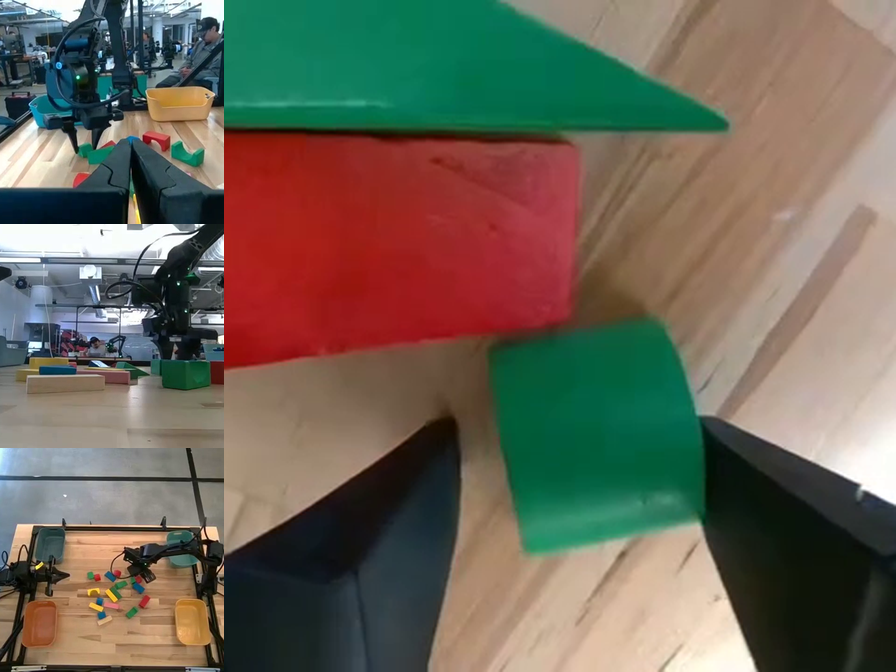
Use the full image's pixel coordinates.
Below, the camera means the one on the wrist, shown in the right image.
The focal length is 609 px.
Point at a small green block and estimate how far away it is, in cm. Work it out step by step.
Pixel: (594, 434)
Endpoints: (578, 329), (621, 537)
Size in the image = sqrt((621 - 578)^2 + (537 - 329)^2) = 212 px
Real size: about 3.3 cm
Distance = focal length * real size / size in the image = 609 * 3.3 / 212 = 9.5 cm
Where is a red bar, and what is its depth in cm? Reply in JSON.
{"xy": [322, 243], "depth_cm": 7.5}
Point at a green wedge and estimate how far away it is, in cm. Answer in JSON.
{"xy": [402, 68], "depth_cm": 6.1}
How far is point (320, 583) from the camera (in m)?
0.052
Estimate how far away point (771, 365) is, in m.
0.110
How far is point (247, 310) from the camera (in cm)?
7.4
